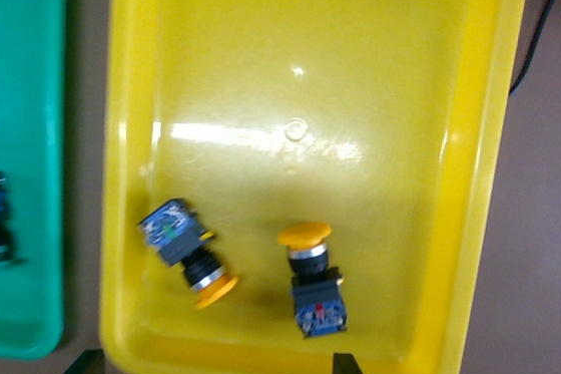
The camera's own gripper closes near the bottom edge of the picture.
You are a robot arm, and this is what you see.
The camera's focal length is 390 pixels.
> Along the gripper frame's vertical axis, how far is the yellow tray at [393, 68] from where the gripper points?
It's 15.5 centimetres up.
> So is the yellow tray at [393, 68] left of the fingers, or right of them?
right
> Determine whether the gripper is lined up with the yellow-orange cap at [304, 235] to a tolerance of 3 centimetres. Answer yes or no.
No
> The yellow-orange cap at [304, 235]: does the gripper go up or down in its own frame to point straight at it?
You'd move up.
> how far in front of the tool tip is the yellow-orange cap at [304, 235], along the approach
The yellow-orange cap at [304, 235] is 11.9 centimetres ahead.
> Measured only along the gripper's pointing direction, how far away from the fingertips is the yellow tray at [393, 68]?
Something like 12.9 centimetres.
